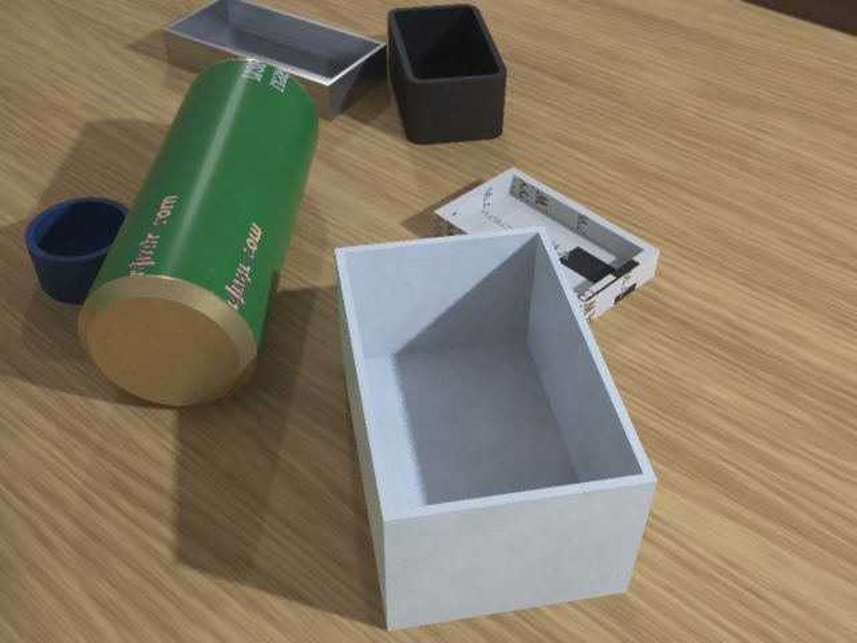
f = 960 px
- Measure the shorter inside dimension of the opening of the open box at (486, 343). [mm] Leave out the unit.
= 59
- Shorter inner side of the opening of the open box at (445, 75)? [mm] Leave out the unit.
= 37
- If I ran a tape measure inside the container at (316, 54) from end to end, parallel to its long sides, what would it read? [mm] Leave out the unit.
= 93
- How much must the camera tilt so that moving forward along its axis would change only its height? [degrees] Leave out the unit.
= 47
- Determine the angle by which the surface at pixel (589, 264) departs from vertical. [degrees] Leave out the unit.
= 90
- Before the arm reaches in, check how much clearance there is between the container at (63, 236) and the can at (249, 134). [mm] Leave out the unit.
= 5
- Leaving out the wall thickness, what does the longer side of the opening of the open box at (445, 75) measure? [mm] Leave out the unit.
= 64
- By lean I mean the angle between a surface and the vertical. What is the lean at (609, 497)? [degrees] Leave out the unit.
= 0
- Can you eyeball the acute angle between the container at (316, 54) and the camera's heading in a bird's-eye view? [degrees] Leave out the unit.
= 59
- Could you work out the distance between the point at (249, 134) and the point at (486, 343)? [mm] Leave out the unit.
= 107
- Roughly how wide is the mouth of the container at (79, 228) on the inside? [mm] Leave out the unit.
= 32
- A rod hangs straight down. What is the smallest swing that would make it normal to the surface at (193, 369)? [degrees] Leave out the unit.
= 90
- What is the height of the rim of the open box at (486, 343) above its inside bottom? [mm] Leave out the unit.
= 45
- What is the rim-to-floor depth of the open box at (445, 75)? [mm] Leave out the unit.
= 27
